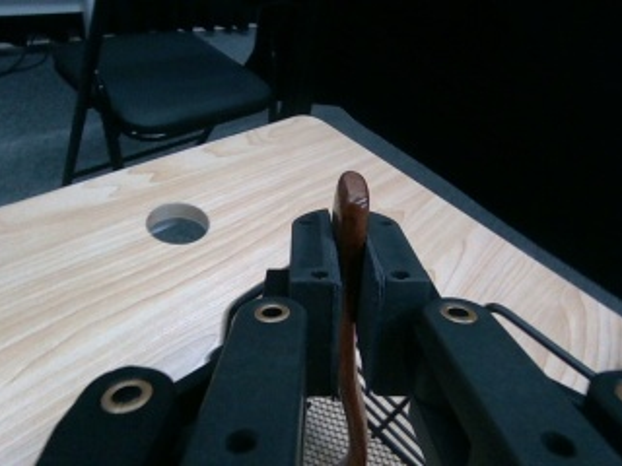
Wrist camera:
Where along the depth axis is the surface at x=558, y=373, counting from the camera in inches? 12.5 inches
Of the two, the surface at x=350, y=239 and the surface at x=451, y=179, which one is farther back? the surface at x=451, y=179
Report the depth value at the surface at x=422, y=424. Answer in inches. 2.9 inches
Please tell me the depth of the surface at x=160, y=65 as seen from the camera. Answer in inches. 35.5 inches
